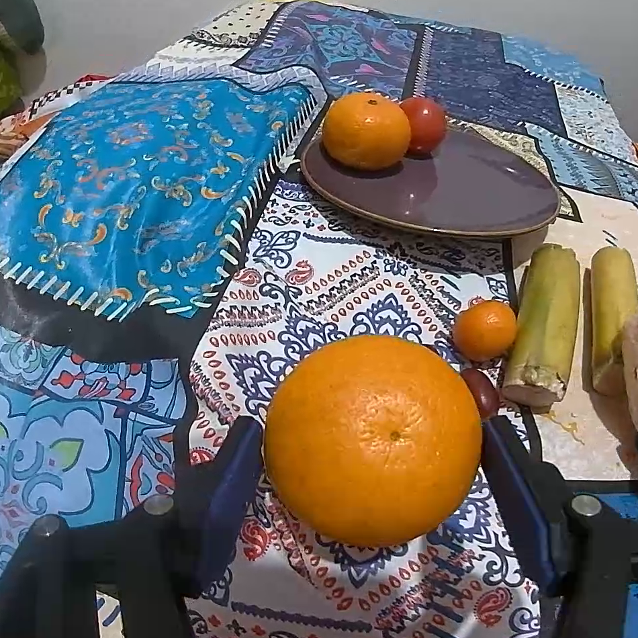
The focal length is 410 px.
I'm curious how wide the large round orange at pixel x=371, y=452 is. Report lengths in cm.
5.8 cm
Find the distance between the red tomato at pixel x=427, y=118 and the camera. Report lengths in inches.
12.4 in
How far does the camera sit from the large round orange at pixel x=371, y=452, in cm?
9.5 cm
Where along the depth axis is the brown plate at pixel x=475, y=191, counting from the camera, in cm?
30.6 cm
